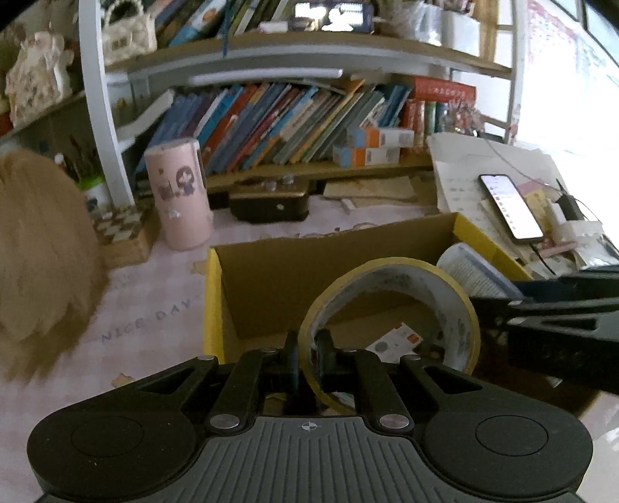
The yellow tape roll @ (391,329) and the surface at (366,95): distance in mm? Reply in plain English.

The distance from the yellow tape roll @ (391,329) to the surface at (366,95) is 514 mm.

Looking at this photo, what's the depth of the bookshelf @ (293,120) in mm? Reply in plain English.

The bookshelf @ (293,120) lies at roughly 550 mm from the camera.

What's the depth to the open cardboard box @ (217,293) in mm? Reply in plain English.

Relative to the camera, the open cardboard box @ (217,293) sits at a depth of 192 mm.

How much larger is the depth of the lit phone @ (510,206) than that of the yellow tape roll @ (391,329) in mm? Reply in plain English.

Taking the yellow tape roll @ (391,329) as the reference, the lit phone @ (510,206) is farther away by 111 mm.

How long would a straight line from the surface at (387,125) to the pink cylindrical container @ (179,193) be in mm? Reply in plain English.

The 3D distance between the surface at (387,125) and the pink cylindrical container @ (179,193) comes to 479 mm.

Measure how much further back the surface at (366,95) is relative to the surface at (253,291). In mm, please. Reply in plain English.

The depth gap between the surface at (253,291) and the farther surface at (366,95) is 299 mm.

How long would a straight line from the open cardboard box @ (217,293) to the bookshelf @ (293,120) be in mm? Reply in plain English.

The 3D distance between the open cardboard box @ (217,293) and the bookshelf @ (293,120) comes to 484 mm.

closer one? the pink cylindrical container @ (179,193) / the surface at (200,387)
Reply in plain English.

Depth-wise, of the pink cylindrical container @ (179,193) and the surface at (200,387), the nearer is the surface at (200,387).

